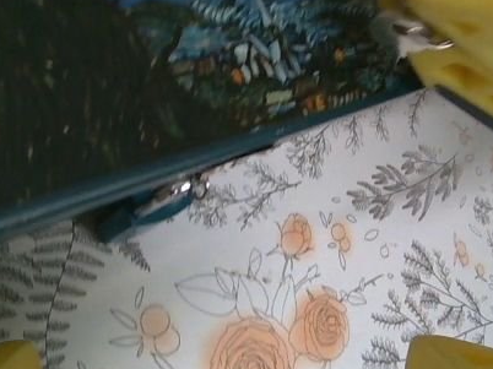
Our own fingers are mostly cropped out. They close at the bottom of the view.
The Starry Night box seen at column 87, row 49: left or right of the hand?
left
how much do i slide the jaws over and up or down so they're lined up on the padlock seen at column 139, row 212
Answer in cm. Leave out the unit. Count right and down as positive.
(-2.2, -0.9)
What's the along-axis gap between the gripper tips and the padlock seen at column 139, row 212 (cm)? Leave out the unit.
4.3
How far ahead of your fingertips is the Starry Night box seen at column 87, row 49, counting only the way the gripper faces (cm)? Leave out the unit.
1.2
